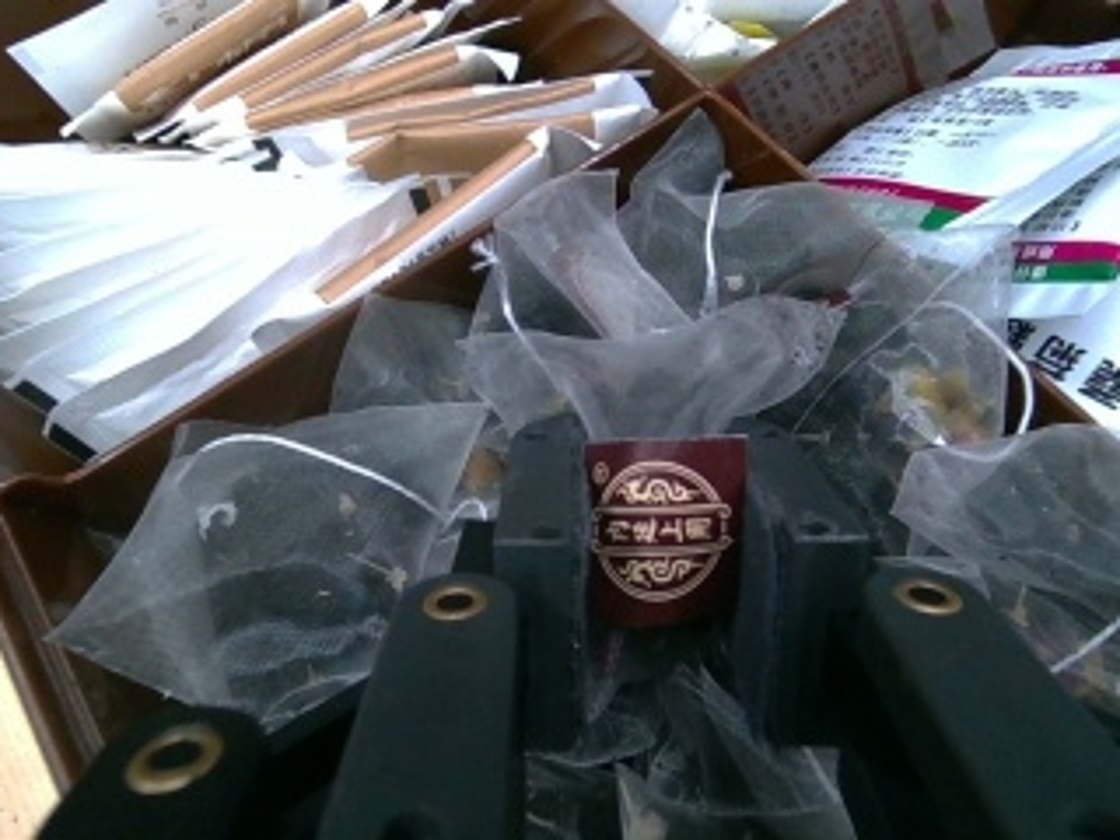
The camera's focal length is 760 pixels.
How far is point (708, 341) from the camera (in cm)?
8.8
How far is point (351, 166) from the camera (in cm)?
12.6
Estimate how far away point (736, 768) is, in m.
0.073
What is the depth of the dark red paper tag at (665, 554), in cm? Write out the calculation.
True span ≈ 1.9 cm
Edges: (665, 442), (665, 624)
Span in pixels = 624 − 442 = 182 px
Distance from the camera = focal length × true span ÷ span in pixels = 760 × 1.9 ÷ 182 = 7.9 cm
